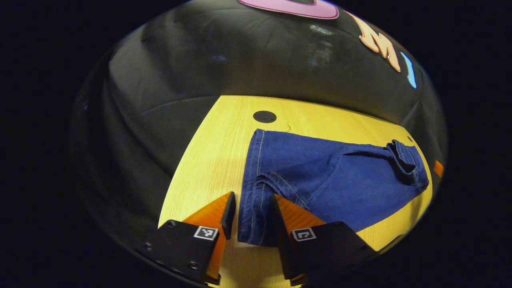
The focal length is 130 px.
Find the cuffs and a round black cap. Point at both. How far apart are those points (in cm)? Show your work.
Cuffs: pixel (253, 188), depth ~ 14.4 cm
Round black cap: pixel (265, 117), depth ~ 28.7 cm
Offset across the image ~ 13.5 cm
Depth offset = 28.7 - 14.4 = 14.3 cm
Total distance = sqrt(offset across the image**2 + depth offset**2) = sqrt(13.5**2 + 14.3**2) = 19.7 cm
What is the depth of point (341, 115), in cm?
34.0
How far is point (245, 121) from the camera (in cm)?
26.9
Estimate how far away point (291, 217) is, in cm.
8.5
